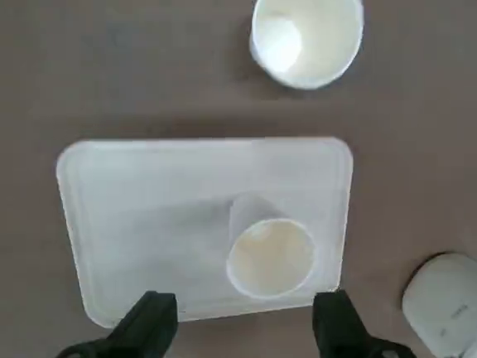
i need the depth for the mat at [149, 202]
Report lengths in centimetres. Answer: 33 cm
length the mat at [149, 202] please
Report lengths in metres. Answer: 0.31 m
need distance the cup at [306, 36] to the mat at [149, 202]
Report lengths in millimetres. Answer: 227 mm
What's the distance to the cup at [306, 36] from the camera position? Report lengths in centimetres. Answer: 30 cm
